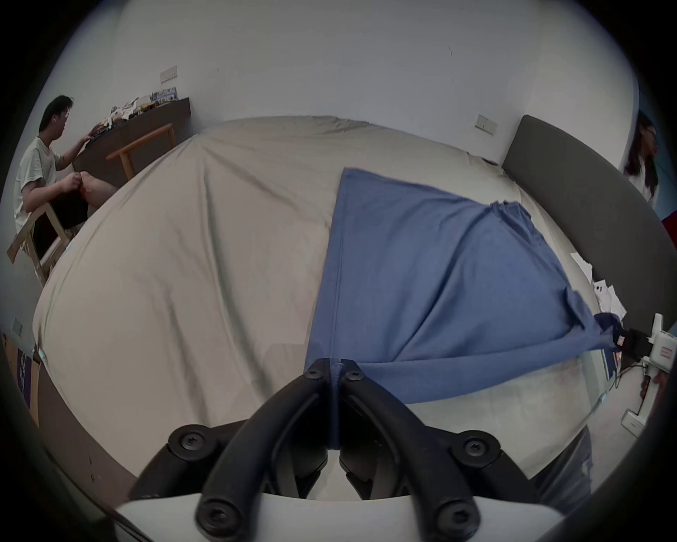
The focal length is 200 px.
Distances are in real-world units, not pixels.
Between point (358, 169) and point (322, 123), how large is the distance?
0.633 metres

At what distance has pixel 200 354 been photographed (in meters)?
0.167

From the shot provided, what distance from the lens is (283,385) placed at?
164mm

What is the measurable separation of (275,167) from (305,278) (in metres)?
0.353

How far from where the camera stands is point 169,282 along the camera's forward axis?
0.695 feet

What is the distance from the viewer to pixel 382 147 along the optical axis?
2.167 ft

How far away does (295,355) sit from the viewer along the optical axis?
0.605 feet

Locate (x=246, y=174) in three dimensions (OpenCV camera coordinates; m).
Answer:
(-0.220, -0.232, 0.410)

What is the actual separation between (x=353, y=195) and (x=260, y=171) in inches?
9.65

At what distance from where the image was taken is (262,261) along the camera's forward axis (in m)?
0.253

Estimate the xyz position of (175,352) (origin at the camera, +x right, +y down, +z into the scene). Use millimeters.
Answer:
(-179, 88, 160)

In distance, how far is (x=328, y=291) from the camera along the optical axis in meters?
0.226

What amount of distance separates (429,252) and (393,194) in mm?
173

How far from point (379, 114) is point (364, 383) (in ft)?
4.398

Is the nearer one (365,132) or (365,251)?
(365,251)

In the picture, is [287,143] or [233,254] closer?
[233,254]

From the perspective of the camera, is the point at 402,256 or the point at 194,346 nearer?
the point at 194,346

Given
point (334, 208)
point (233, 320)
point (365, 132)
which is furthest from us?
point (365, 132)

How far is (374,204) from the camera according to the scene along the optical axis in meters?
0.351

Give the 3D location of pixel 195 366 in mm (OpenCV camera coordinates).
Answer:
(-147, 97, 157)

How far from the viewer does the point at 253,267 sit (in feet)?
0.803

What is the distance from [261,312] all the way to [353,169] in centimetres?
40.2

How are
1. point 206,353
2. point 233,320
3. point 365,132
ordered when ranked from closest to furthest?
1. point 206,353
2. point 233,320
3. point 365,132
